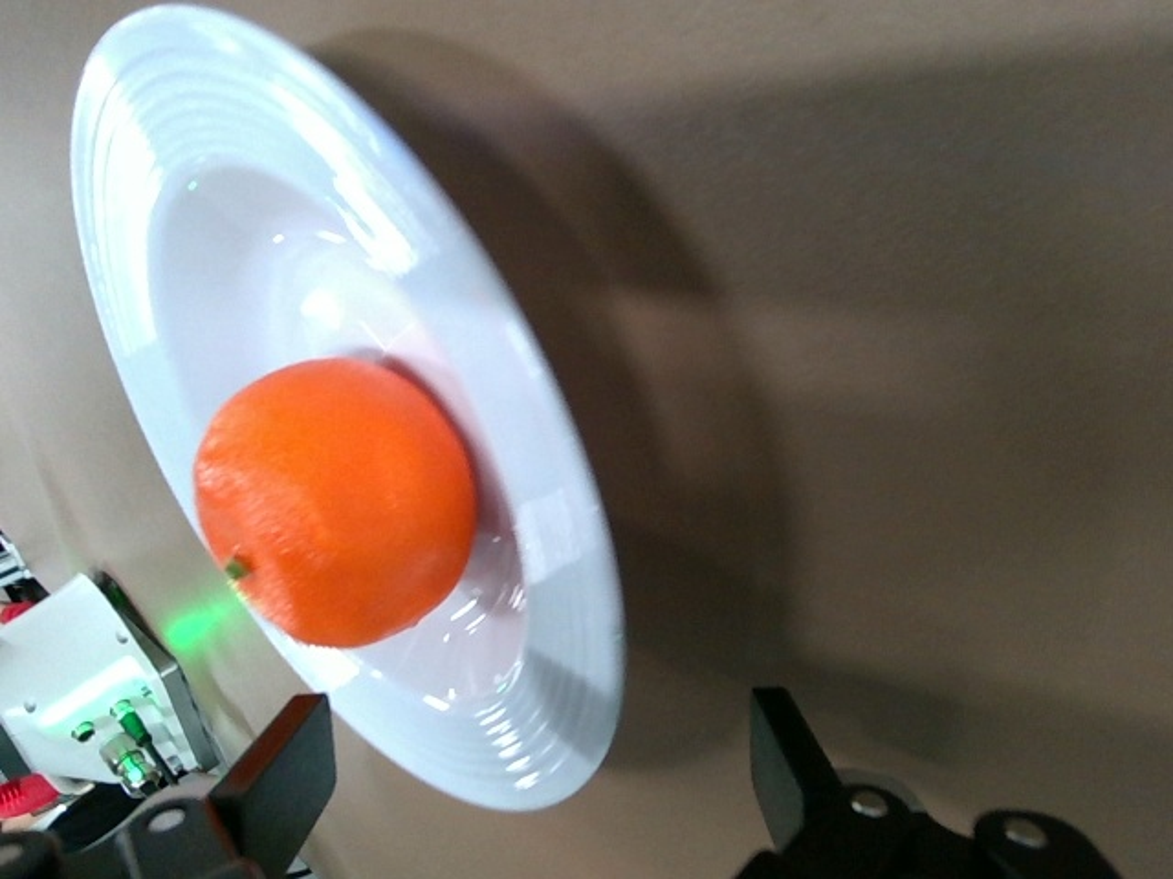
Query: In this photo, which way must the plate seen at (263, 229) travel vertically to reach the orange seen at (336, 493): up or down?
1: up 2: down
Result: 2
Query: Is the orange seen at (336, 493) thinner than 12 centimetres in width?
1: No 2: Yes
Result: 2
